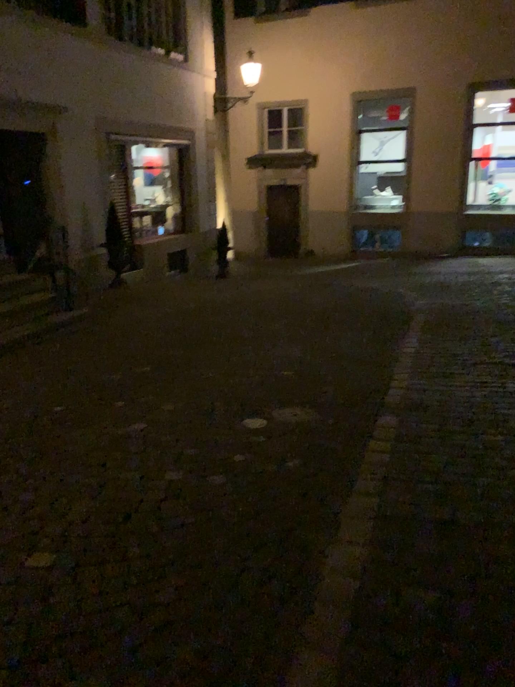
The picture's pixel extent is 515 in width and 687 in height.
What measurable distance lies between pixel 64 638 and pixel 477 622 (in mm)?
1382

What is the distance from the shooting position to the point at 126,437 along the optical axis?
351 cm

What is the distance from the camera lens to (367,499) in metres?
2.78

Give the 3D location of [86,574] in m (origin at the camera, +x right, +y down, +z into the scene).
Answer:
(-0.66, 0.92, 2.19)

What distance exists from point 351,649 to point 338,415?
2.12 metres

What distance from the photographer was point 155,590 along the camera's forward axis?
6.91 feet

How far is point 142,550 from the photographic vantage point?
235 centimetres

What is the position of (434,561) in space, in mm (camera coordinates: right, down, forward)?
(711, 897, 2273)

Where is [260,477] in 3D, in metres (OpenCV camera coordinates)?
(0.02, 0.75, 3.02)

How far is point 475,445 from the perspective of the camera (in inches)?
132

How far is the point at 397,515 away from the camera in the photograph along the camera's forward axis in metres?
2.62

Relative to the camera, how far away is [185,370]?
191 inches

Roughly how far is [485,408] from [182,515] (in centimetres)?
236

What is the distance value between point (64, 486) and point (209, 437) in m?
0.95

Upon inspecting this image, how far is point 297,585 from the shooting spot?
2.16 m

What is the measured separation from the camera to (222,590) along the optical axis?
212cm

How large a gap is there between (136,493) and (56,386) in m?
1.93

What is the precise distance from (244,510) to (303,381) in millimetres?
2039
